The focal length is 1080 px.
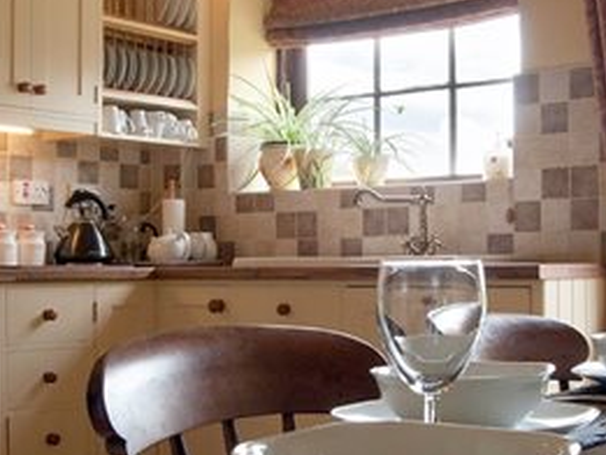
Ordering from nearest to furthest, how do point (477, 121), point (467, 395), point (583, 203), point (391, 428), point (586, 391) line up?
point (391, 428) → point (467, 395) → point (586, 391) → point (583, 203) → point (477, 121)

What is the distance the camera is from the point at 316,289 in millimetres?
3433

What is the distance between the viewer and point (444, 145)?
4339 millimetres

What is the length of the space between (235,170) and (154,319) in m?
0.96

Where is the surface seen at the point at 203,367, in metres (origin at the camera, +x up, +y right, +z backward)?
(-0.17, -0.12, -1.31)

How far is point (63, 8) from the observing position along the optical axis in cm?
404

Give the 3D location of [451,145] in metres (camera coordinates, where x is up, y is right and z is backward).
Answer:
(0.33, 0.60, -4.32)

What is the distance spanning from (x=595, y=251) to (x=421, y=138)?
106cm

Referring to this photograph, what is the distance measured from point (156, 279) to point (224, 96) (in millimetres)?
1047

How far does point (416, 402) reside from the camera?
1016 mm

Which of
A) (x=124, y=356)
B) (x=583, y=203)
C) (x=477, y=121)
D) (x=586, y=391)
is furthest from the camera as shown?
(x=477, y=121)

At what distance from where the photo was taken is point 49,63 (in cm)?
398

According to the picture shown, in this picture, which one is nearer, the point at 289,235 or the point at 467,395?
the point at 467,395

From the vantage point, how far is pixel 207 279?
12.3 feet

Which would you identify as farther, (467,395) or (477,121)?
(477,121)

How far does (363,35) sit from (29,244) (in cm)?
162

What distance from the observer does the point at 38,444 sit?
359 centimetres

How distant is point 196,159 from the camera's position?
4.78 m

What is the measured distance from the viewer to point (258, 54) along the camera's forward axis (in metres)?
4.84

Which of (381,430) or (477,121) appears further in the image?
(477,121)

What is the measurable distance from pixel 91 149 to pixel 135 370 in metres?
3.41

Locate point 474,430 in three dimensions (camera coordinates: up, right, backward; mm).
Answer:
(-119, 101, -624)

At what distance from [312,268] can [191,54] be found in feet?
5.28
